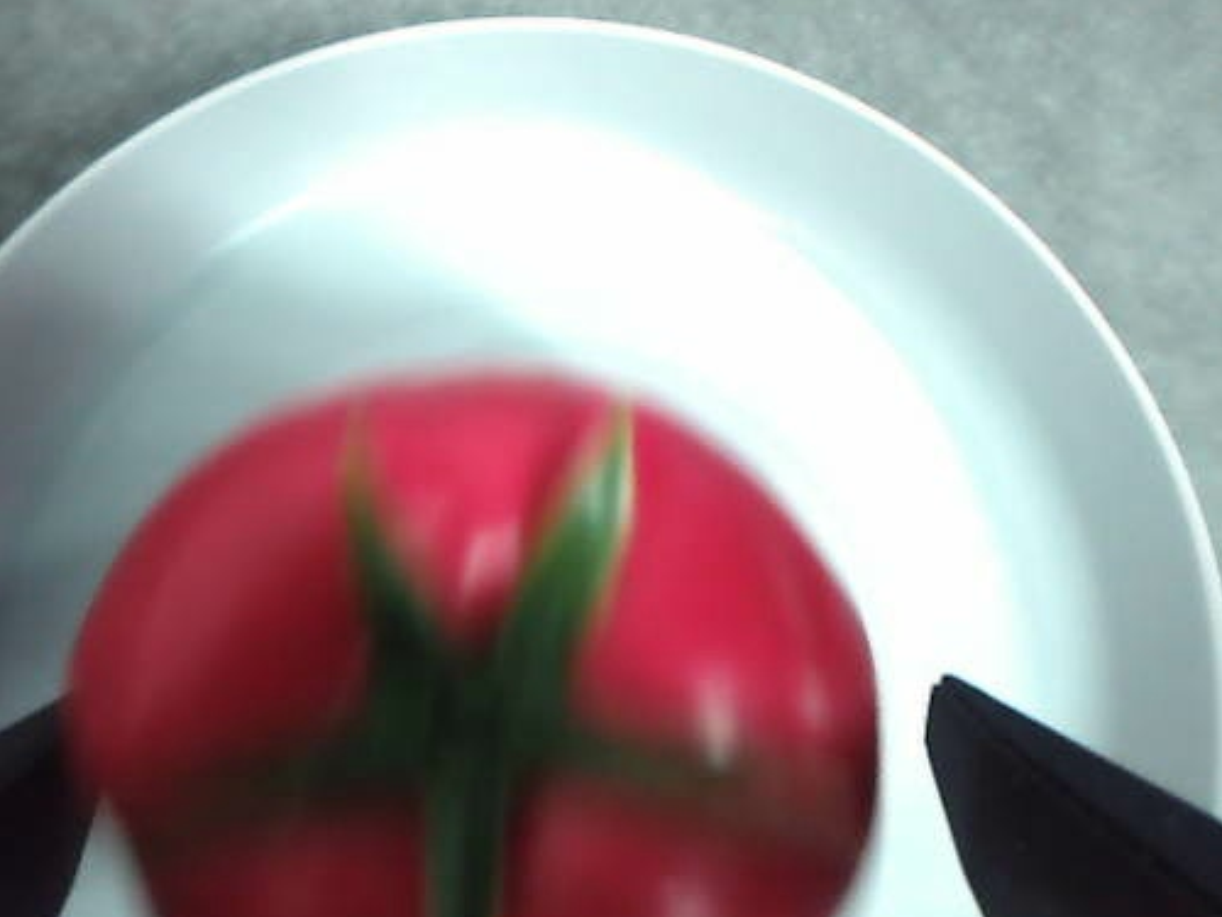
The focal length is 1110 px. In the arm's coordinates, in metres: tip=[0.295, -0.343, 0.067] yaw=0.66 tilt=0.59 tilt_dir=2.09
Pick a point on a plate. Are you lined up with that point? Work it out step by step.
Plate: at (749, 177)
Where the gripper would land: (530, 712)
Gap right in the picture ≈ 0.036 m
Gap up in the picture ≈ 0.079 m
Picture right, in the arm's axes = (cos(yaw), sin(yaw)) = (cos(0.66), sin(0.66)) = (0.790, 0.613)
Picture up, in the arm's axes = (-sin(yaw), cos(yaw)) = (-0.613, 0.790)
Move = gap right × picture right + gap up × picture up = 0.036 × (0.790, 0.613) + 0.079 × (-0.613, 0.790) = (-0.020, 0.084) m
Goal = tip + move = (0.295, -0.343) + (-0.020, 0.084) = (0.275, -0.259) m
Distance to move = √((-0.020)² + 0.084²) = 0.086 m
Lined up (within 0.02 m)? 0.086 ≥ 0.02, so no
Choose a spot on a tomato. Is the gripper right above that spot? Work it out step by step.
Tomato: at (482, 717)
Where the gripper would land: (530, 712)
Gap right in the picture ≈ -0.008 m
Gap up in the picture ≈ 0.000 m
Picture right, in the arm's axes = (cos(yaw), sin(yaw)) = (cos(0.66), sin(0.66)) = (0.790, 0.613)
Picture up, in the arm's axes = (-sin(yaw), cos(yaw)) = (-0.613, 0.790)
Move = gap right × picture right + gap up × picture up = -0.008 × (0.790, 0.613) + 0.000 × (-0.613, 0.790) = (-0.006, -0.005) m
Goal = tip + move = (0.295, -0.343) + (-0.006, -0.005) = (0.289, -0.348) m
Distance to move = √((-0.006)² + (-0.005)²) = 0.008 m
Lined up (within 0.02 m)? 0.008 < 0.02, so yes
